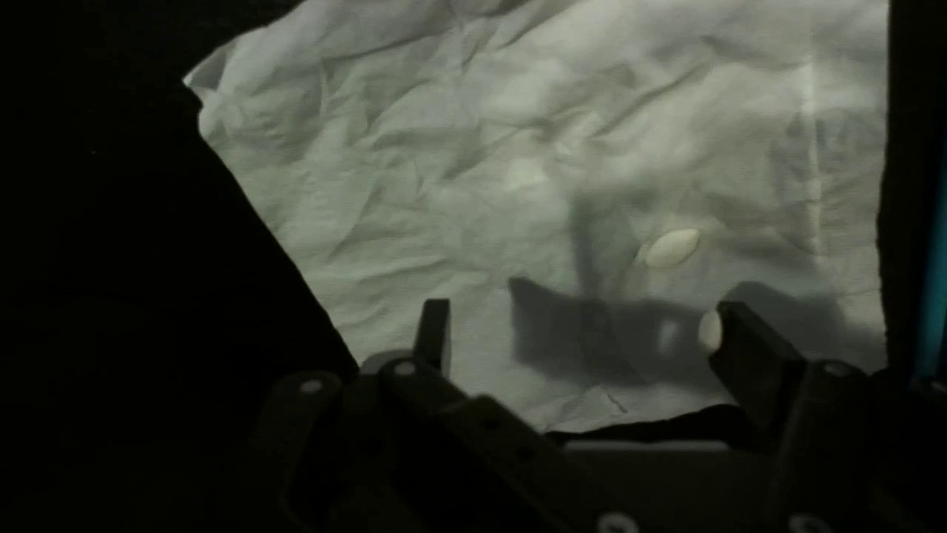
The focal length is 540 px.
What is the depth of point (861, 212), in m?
0.179
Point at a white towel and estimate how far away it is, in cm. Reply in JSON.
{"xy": [458, 171], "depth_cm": 18.4}
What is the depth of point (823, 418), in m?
0.094
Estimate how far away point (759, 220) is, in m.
0.184
